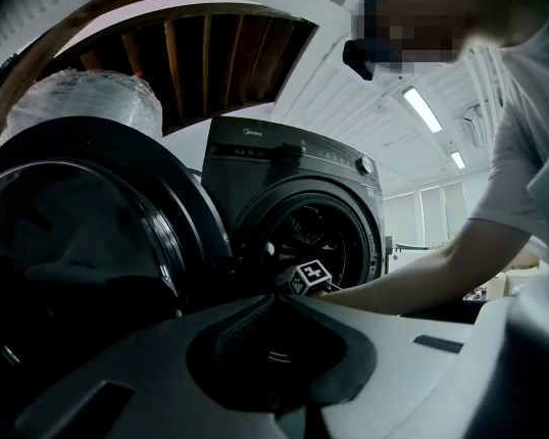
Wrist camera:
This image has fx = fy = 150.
Would you say the machine at (285,183) or the spot at (200,117) is farther from the camera?

The spot at (200,117)

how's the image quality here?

Soft and a bit smeared, with fisheye distortion

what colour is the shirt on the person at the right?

The shirt is white.

Judging from the image, how far is the spot at (313,278) from the machine at (285,183), in centimeters? Say it as you would aloud.

Twenty-three centimetres

Could you estimate how far the spot at (391,165) is from the camera, in centimeters? Say it as you would aloud.

Three hundred seventy centimetres

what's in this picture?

A wide-angle view of a dark front-loading washing machine with its door open, while a person in a white top reaches toward it with a patterned cube near their hand.

